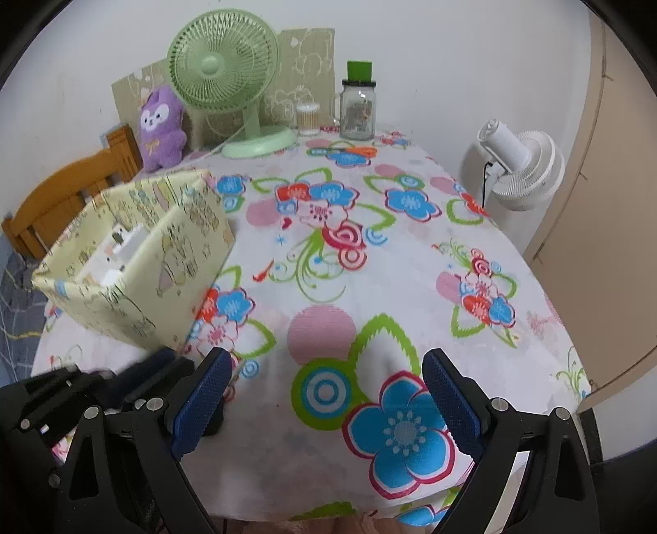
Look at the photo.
Input: depth from camera for the point at column 333, row 106
Output: 53.5 cm
Input: how far the point at column 167, row 304 from the point at column 177, row 176
Output: 13.5 cm
Input: The point at column 450, row 164 from the point at column 514, row 235, distance?
Output: 62.6 cm
Input: Give the 3D distance separating the point at column 308, row 138 and the point at column 333, row 106.
Output: 14.3 cm
Input: Is the gap between the camera and the point at column 450, row 164 smaller than 200 cm? (yes/no)
Output: yes
Input: How far does the camera sit from the point at column 295, row 129?
Output: 55.5 cm
Input: i need the depth for the point at column 514, row 235
Output: 99.3 cm
Input: Tell me the distance from the viewpoint to the point at column 167, row 304.
Output: 16.7 cm
